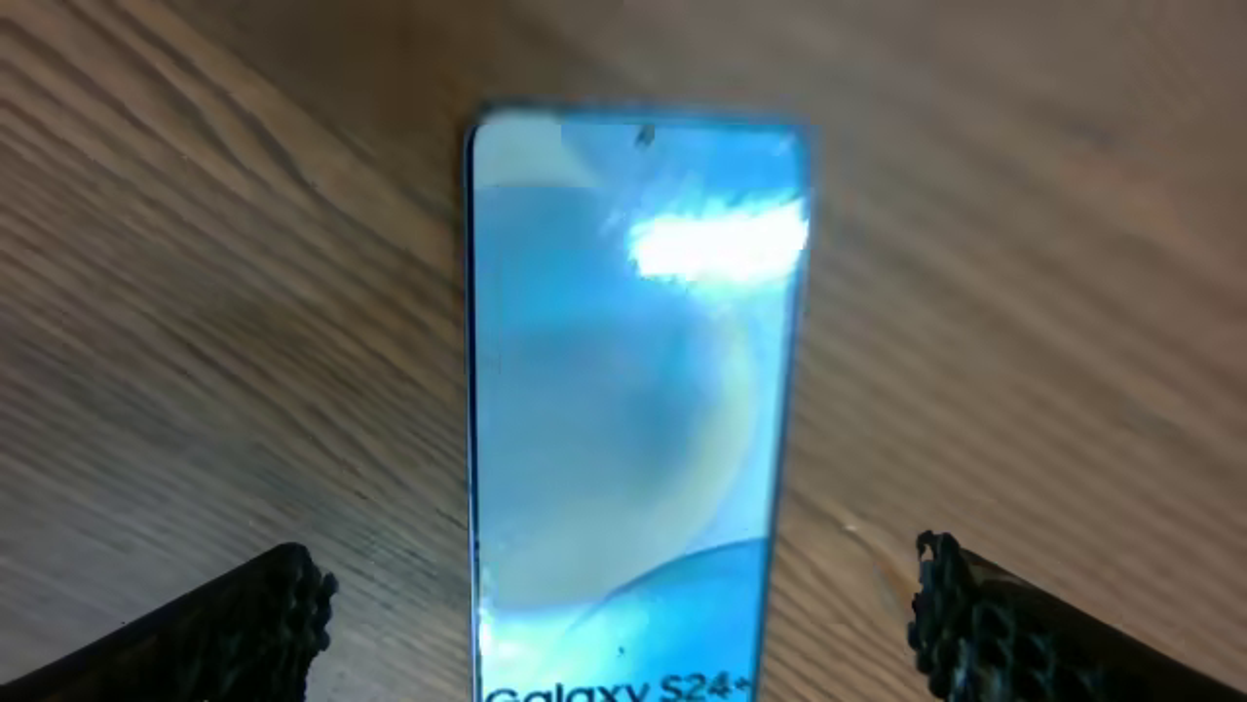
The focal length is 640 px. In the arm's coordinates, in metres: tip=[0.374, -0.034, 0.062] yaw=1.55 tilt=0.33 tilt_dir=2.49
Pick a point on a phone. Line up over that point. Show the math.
Phone: at (634, 371)
Spot straight below the gripper: (575, 453)
Gap right in the picture ≈ 0.014 m
Gap up in the picture ≈ 0.019 m
Picture right, in the arm's axes = (cos(yaw), sin(yaw)) = (cos(1.55), sin(1.55)) = (0.021, 1.000)
Picture up, in the arm's axes = (-sin(yaw), cos(yaw)) = (-1.000, 0.021)
Move = gap right · picture right + gap up · picture up = 0.014 · (0.021, 1.000) + 0.019 · (-1.000, 0.021) = (-0.019, 0.014) m
New position = tip + move = (0.374, -0.034) + (-0.019, 0.014) = (0.355, -0.020) m
Distance to move = √((-0.019)² + 0.014²) = 0.024 m
Already lined up (within 0.02 m)? 0.024 ≥ 0.02, so no
